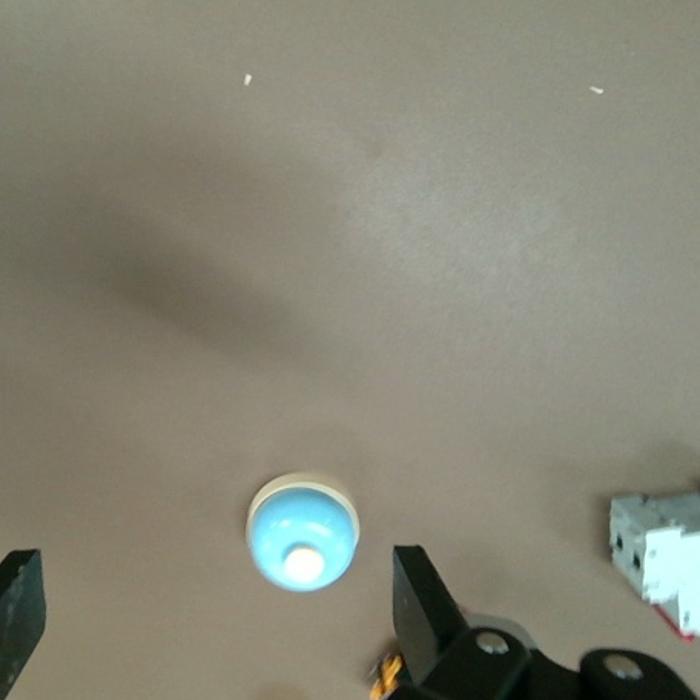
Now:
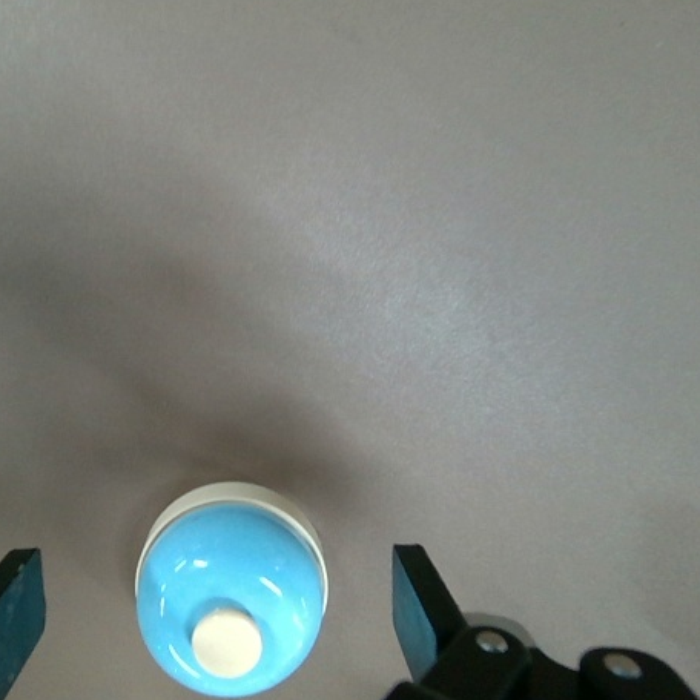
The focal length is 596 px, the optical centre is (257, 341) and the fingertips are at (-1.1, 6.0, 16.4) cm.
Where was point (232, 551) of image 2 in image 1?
[301, 515]
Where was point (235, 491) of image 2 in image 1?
[299, 479]
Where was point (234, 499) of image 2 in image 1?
[299, 485]
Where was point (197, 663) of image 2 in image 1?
[287, 576]
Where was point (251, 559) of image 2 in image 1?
[313, 518]
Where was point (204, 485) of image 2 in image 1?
[280, 476]
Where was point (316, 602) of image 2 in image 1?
[351, 537]
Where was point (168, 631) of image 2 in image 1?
[270, 560]
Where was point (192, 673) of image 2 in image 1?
[285, 581]
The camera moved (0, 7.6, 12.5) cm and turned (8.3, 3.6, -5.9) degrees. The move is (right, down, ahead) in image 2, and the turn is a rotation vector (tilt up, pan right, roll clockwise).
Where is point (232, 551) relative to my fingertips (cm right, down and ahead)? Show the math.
In image 1: (301, 515)
Lens distortion: small
Without the rotation = (301, 515) rotated by (-8.3, -3.6, 5.9) degrees = (241, 615)
Disparity in y = 615 - 551 = 64 px
Pixels from centre = 615 - 341 = 274 px
Depth = (focal length · move down - pixels from centre · move ahead) / disparity = (596 · 7.6 - 274 · 12.5) / 64 = (4529.6 - 3425) / 64 = 1104.6 / 64 = 17.3 cm
Right of the camera = (x - centre x) · depth / focal length = (232 - 257) · 17.3 / 596 = -0.7 cm
Down from the camera = (y - centre y) · depth / focal length = (551 - 341) · 17.3 / 596 = 6.1 cm
From the fingertips = (right, down, depth) - fingertips = (-0.7, 6.1, 17.3) - (-1.1, 6.0, 16.4) = (0.4, 0.1, 0.9) cm
Would the fingertips close on that exact spot? maybe
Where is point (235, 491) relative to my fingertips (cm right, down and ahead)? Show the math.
In image 1: (299, 479)
Lens distortion: small
Without the rotation = (299, 479) rotated by (-8.3, -3.6, 5.9) degrees = (243, 575)
Disparity in y = 575 - 491 = 84 px
Pixels from centre = 575 - 341 = 234 px
Depth = (focal length · move down - pixels from centre · move ahead) / disparity = (596 · 7.6 - 234 · 12.5) / 84 = (4529.6 - 2925) / 84 = 1604.6 / 84 = 19.1 cm
Right of the camera = (x - centre x) · depth / focal length = (235 - 257) · 19.1 / 596 = -0.7 cm
Down from the camera = (y - centre y) · depth / focal length = (491 - 341) · 19.1 / 596 = 4.8 cm
From the fingertips = (right, down, depth) - fingertips = (-0.7, 4.8, 19.1) - (-1.1, 6.0, 16.4) = (0.4, -1.2, 2.7) cm
Would the fingertips close on that exact spot? no
